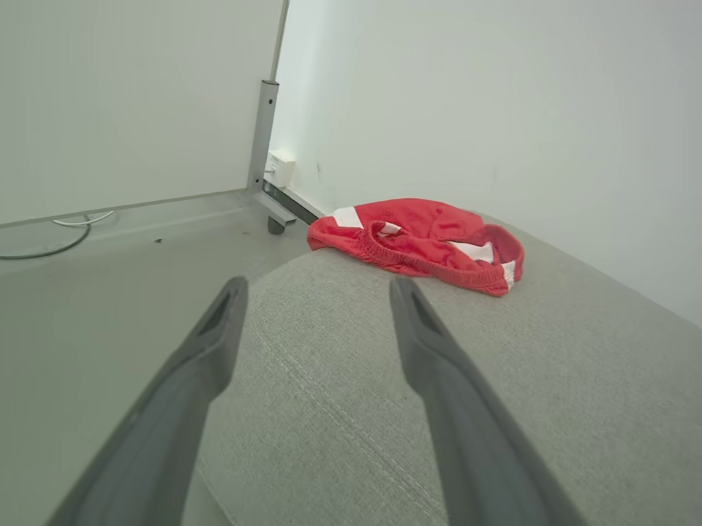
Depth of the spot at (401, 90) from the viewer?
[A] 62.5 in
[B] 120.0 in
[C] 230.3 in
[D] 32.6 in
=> D
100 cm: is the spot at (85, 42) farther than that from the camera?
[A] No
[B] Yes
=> A
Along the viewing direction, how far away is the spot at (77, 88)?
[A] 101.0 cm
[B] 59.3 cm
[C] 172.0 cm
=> B
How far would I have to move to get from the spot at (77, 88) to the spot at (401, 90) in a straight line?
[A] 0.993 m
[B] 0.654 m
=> B
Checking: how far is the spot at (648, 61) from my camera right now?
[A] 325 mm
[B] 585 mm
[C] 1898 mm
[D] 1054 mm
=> B
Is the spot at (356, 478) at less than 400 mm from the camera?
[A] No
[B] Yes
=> B
